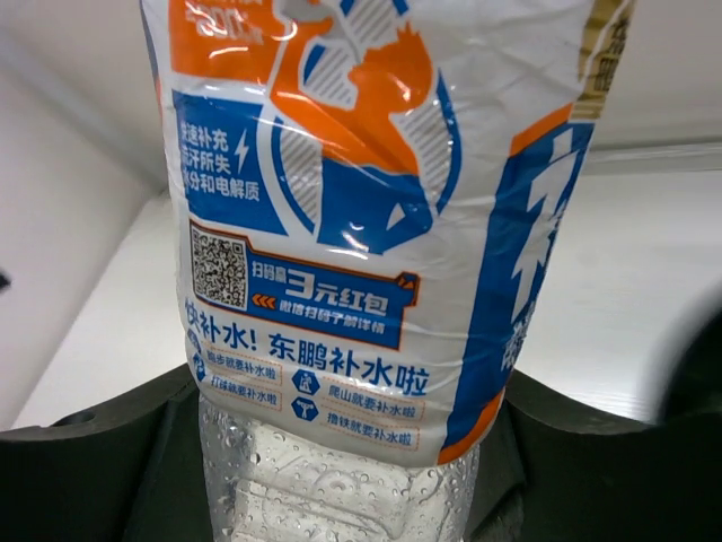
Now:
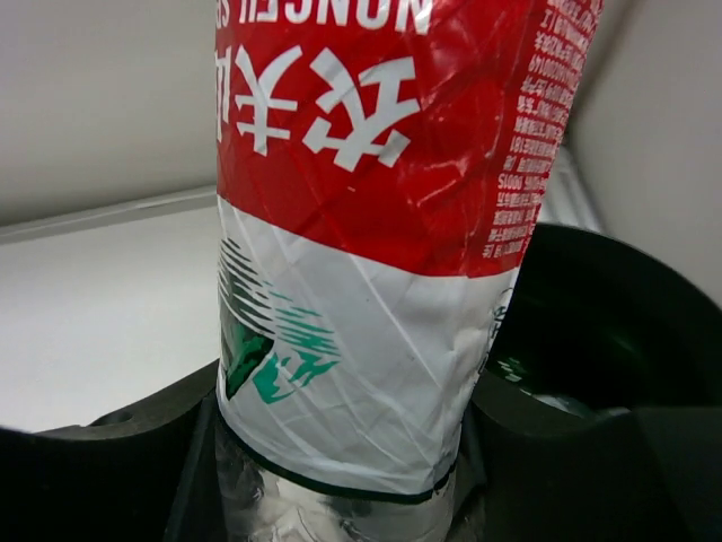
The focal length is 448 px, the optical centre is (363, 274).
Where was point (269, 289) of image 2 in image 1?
moved
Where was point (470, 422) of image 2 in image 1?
on the gripper
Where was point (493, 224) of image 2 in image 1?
moved
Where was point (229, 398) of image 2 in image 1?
on the gripper
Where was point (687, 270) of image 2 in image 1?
out of view
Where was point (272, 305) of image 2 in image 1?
moved
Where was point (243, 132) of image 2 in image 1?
moved
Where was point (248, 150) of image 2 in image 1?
moved
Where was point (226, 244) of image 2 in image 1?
moved
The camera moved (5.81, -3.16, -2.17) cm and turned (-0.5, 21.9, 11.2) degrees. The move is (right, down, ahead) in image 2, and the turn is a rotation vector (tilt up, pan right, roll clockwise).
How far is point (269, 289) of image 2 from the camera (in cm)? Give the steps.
In image 1: it moved, so can't triangulate
Depth ≈ 7.1 cm
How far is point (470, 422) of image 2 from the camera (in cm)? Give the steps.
In image 1: it moves with the camera, so can't triangulate
Depth ≈ 7.6 cm
